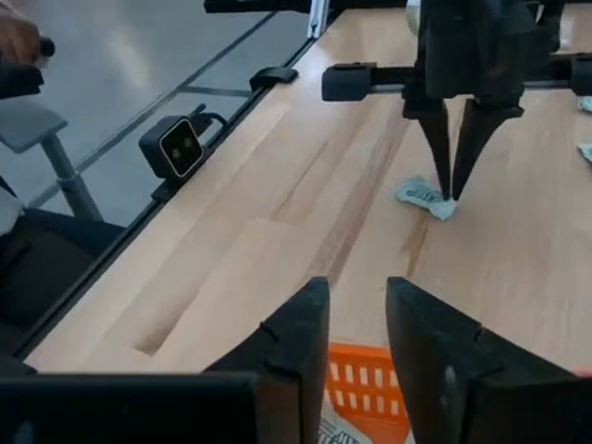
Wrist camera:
measured depth of the spot at 273,115: 44.7 cm
the spot at 125,237 depth: 35.2 cm
distance camera to the spot at 401,19: 56.8 cm
the spot at 231,33–the spot at 125,237 distance: 306.2 cm
the spot at 559,355 distance from viewpoint: 20.9 cm
